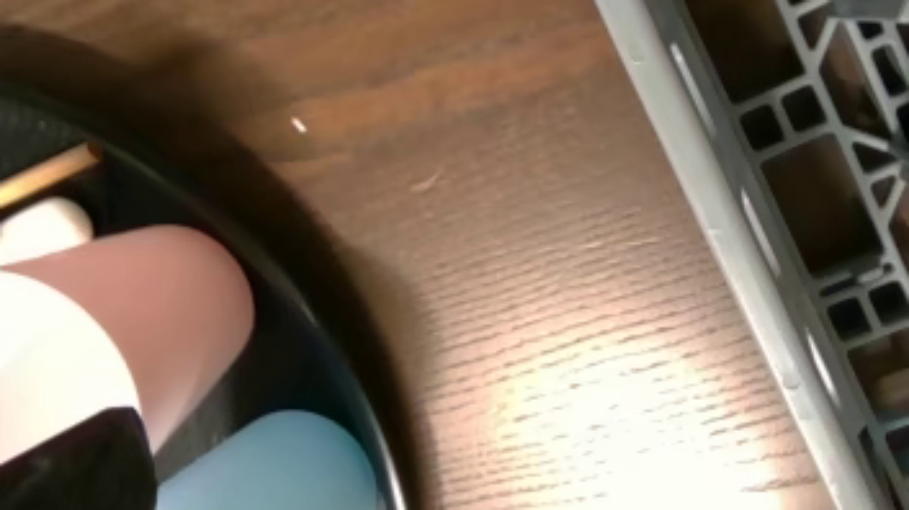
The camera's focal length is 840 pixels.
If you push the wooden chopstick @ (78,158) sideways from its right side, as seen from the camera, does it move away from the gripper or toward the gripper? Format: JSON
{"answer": "away from the gripper"}
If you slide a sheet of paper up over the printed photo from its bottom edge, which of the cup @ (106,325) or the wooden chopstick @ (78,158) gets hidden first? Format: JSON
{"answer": "the cup"}
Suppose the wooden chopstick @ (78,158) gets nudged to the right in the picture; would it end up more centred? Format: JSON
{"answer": "yes"}
